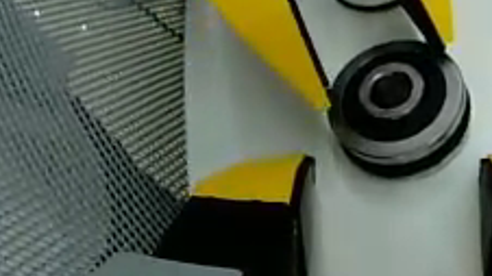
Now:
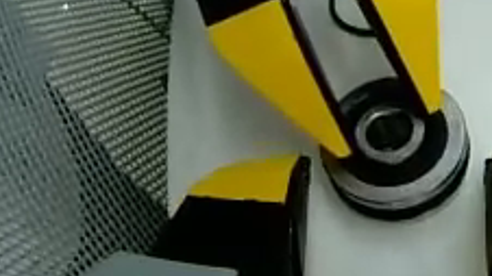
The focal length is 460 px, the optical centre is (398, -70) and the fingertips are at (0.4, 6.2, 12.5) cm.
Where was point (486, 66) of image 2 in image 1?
[482, 26]
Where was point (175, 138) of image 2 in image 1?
[192, 135]
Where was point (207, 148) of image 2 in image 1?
[222, 136]
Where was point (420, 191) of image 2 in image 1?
[421, 145]
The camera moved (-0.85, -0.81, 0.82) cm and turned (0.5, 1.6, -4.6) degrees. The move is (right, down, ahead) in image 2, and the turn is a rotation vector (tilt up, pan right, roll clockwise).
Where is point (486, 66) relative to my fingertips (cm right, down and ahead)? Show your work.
Match in image 1: (482, 26)
Lens distortion: too large to triangulate
Depth by eye ~ 15.4 cm
Right of the camera ~ 3.1 cm
Down from the camera ~ 4.7 cm
From the fingertips = (right, down, depth) - fingertips = (3.1, 4.7, 15.4) - (0.4, 6.2, 12.5) = (2.7, -1.5, 2.9) cm
Between the fingers? no
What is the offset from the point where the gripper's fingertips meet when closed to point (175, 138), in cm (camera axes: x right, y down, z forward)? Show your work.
Match in image 1: (192, 135)
Lens distortion: too large to triangulate
Depth by eye ~ 14.4 cm
Right of the camera ~ -8.3 cm
Down from the camera ~ 7.7 cm
From the fingertips = (right, down, depth) - fingertips = (-8.3, 7.7, 14.4) - (0.4, 6.2, 12.5) = (-8.7, 1.5, 1.9) cm
Between the fingers? no
